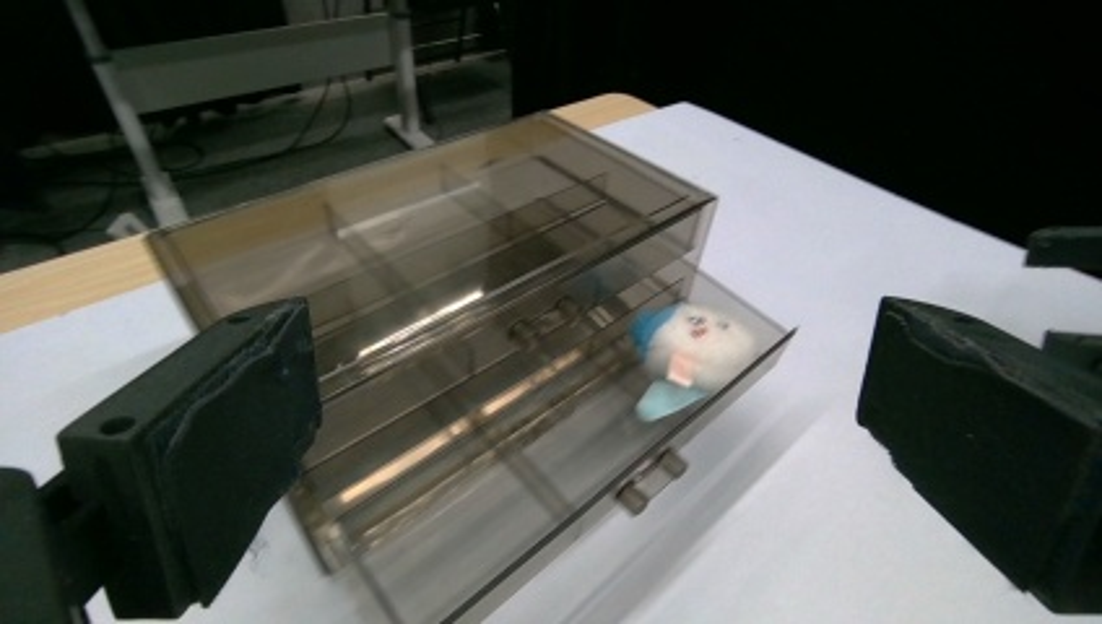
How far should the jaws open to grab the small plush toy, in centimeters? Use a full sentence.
The small plush toy has a width of 5.1 centimeters.
